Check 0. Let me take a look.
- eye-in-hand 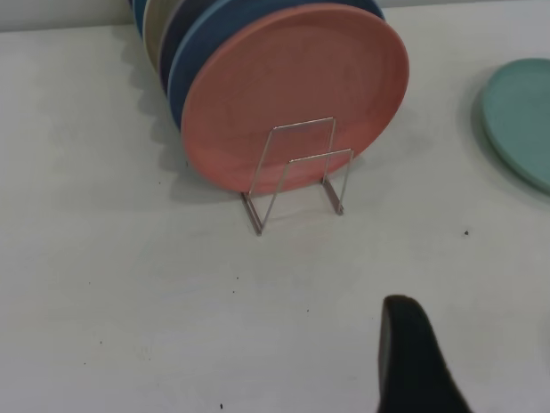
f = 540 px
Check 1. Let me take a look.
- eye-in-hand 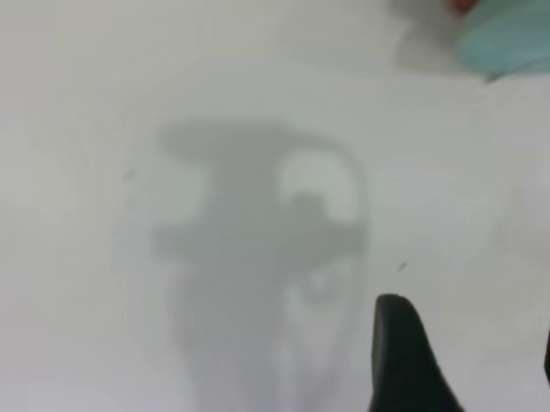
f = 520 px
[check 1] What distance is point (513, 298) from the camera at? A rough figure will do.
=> 42 cm
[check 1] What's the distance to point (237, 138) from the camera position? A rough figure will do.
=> 40 cm
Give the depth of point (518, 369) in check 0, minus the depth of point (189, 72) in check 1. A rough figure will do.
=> 6 cm
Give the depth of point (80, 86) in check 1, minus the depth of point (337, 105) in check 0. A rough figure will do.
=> -9 cm
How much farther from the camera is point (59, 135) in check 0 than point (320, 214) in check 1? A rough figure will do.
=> 12 cm
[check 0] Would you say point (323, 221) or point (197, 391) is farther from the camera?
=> point (323, 221)
